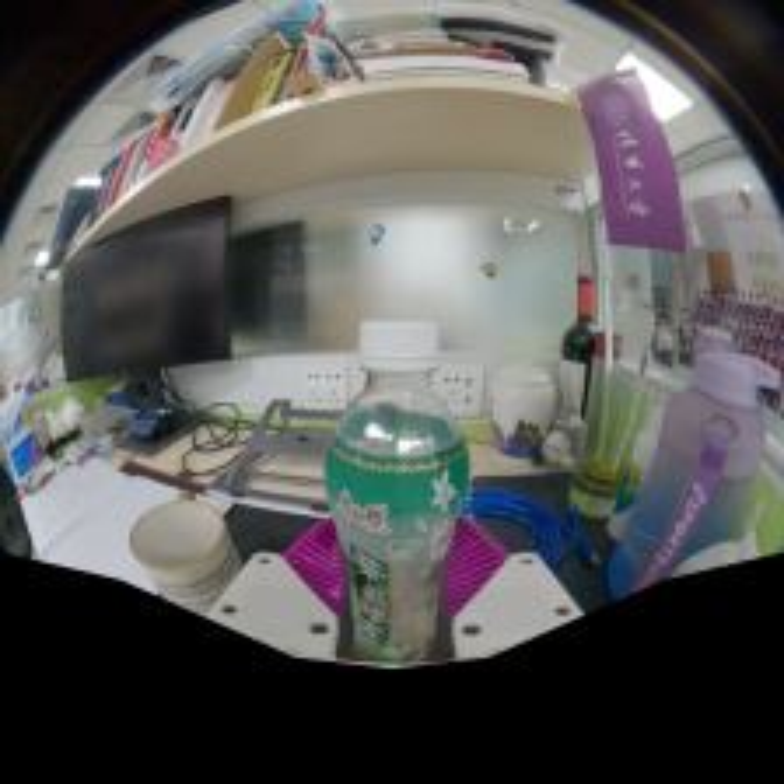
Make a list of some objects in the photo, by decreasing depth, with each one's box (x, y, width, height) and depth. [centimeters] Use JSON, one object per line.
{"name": "dark wine bottle", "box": [560, 273, 35, 143], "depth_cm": 39.0}
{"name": "white ceramic jar", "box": [494, 364, 62, 94], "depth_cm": 37.9}
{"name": "blue coiled cable", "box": [462, 490, 140, 80], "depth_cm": 25.4}
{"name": "beige ceramic mug", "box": [130, 494, 112, 118], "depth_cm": 19.1}

